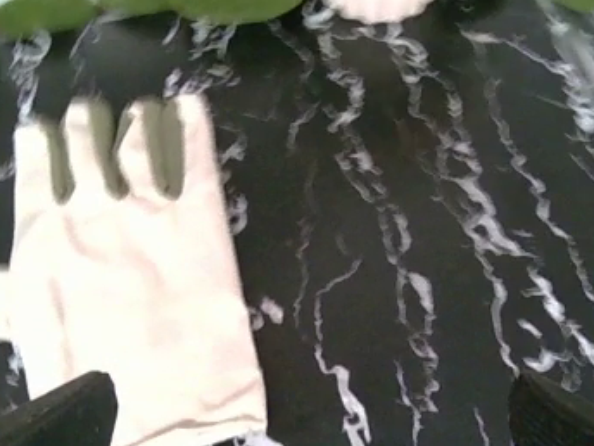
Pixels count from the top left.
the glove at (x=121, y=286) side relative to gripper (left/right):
Left.
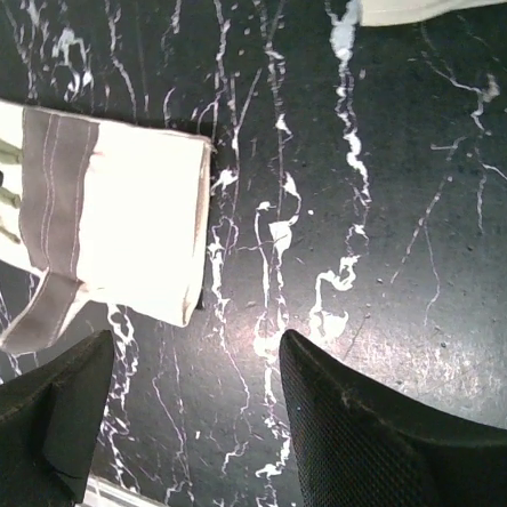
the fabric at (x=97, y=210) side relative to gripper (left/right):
Left.
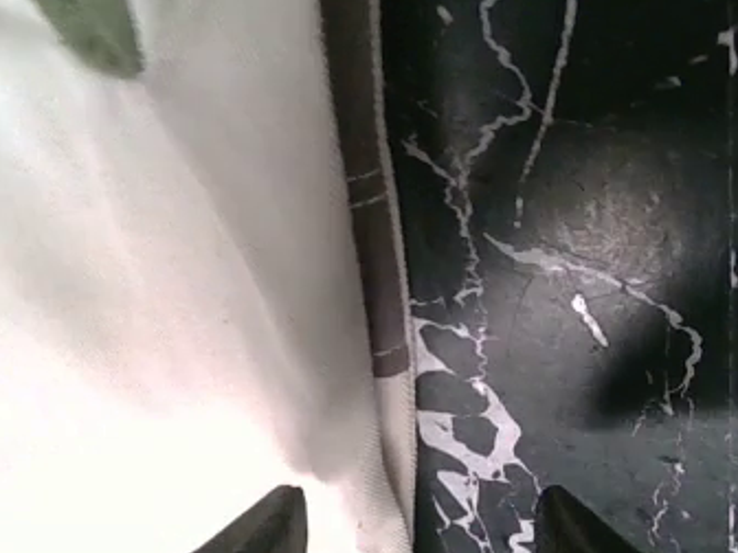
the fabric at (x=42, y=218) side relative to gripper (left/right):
Left.
